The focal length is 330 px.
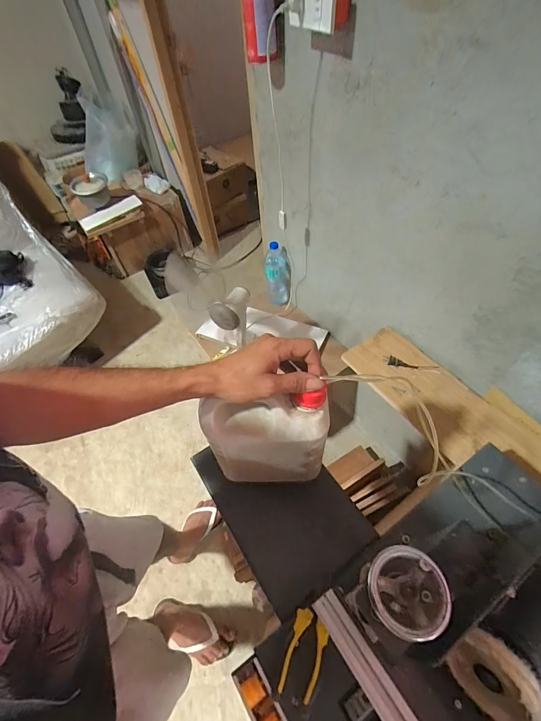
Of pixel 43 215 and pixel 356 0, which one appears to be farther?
pixel 43 215

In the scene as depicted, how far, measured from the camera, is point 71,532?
0.39 meters

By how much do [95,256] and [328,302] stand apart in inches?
70.84

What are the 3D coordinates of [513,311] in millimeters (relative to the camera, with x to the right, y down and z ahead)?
(486, -98, 668)

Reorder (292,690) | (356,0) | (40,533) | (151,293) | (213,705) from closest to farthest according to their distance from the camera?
(40,533)
(292,690)
(356,0)
(213,705)
(151,293)

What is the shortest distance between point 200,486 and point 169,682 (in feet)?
2.38

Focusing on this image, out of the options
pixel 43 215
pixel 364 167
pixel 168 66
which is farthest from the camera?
pixel 43 215

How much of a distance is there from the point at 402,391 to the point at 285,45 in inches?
33.37

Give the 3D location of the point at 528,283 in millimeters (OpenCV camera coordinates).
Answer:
(476, -142, 618)

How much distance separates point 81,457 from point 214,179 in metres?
1.83

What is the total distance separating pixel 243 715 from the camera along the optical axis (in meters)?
0.95

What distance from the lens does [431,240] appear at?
2.510 ft

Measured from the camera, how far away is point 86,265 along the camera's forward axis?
2.35 meters

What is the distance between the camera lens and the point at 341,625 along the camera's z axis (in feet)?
1.24

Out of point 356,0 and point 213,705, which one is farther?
point 213,705

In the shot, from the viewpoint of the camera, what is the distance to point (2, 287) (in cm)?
147.4

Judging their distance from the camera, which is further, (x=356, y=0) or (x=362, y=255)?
(x=362, y=255)

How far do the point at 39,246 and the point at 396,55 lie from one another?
1.66m

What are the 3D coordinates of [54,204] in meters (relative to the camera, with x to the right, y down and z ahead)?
(-1.444, -1.045, 2.239)

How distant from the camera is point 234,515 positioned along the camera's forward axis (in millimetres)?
584

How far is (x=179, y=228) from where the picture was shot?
2.04 metres

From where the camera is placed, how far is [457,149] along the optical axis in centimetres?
60.5

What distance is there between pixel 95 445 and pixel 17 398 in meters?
1.53
